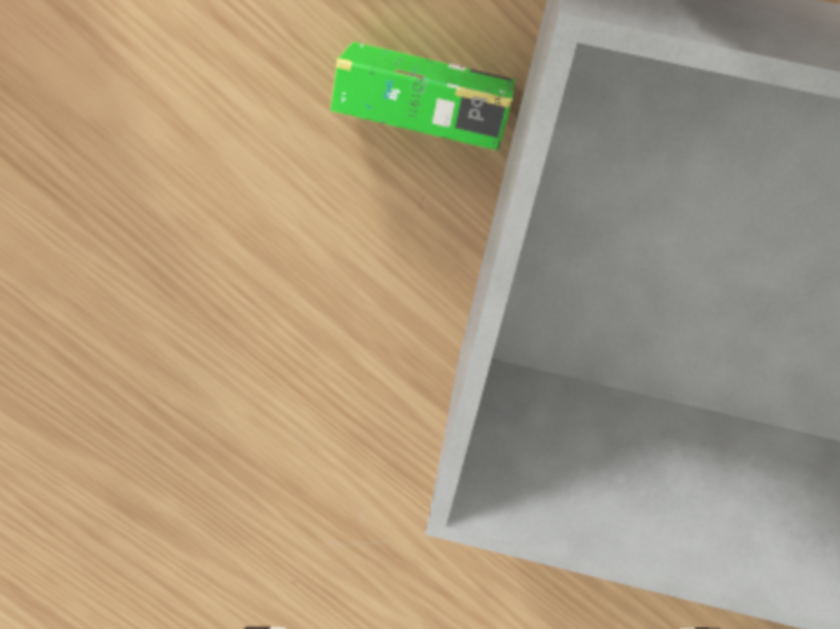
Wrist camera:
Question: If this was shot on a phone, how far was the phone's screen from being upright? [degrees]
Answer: 56

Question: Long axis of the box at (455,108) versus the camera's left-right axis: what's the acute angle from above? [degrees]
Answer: 11

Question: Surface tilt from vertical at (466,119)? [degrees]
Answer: 90

